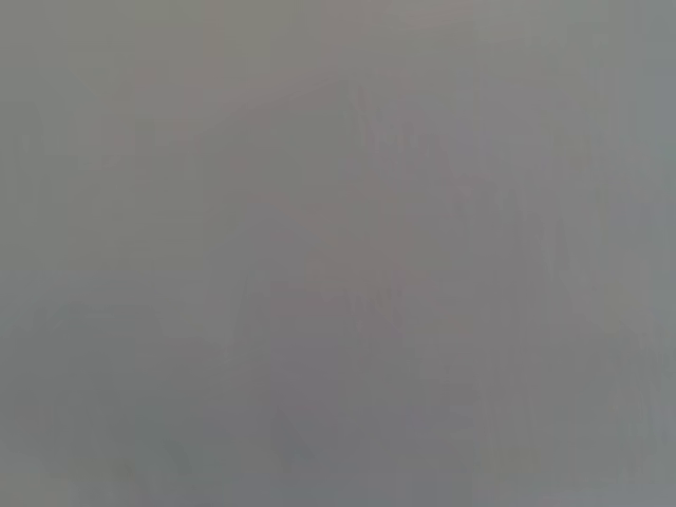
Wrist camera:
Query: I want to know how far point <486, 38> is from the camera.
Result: 13.1 in
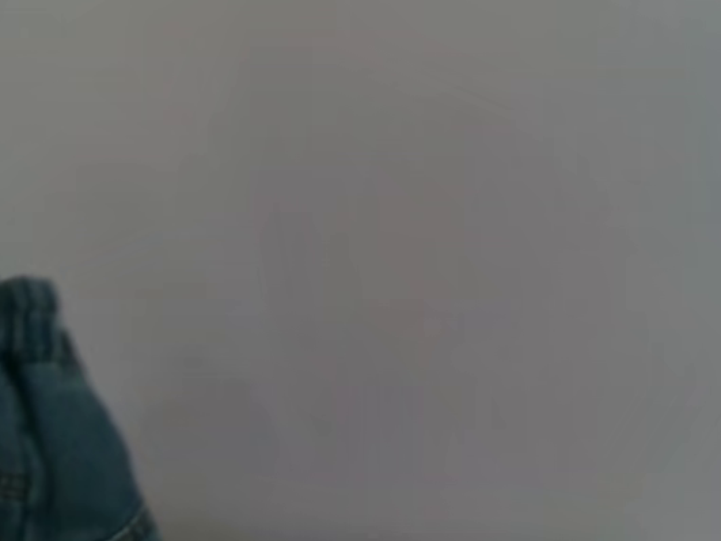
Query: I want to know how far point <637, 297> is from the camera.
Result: 13.7 in
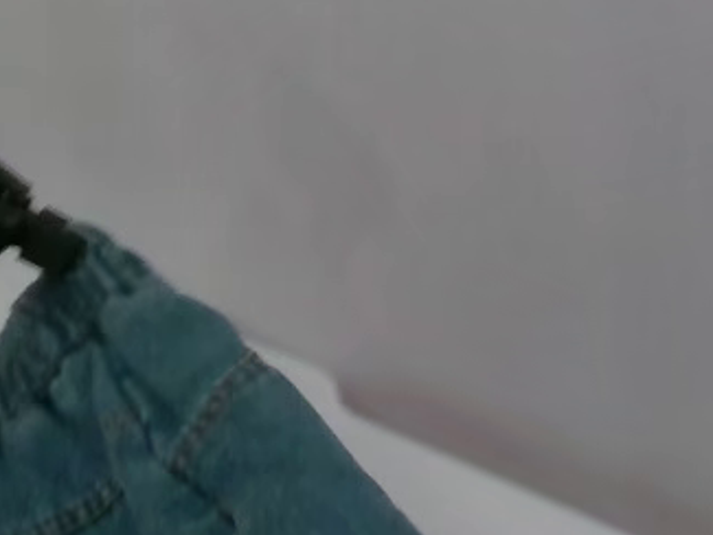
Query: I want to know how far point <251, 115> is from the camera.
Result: 25.2 in
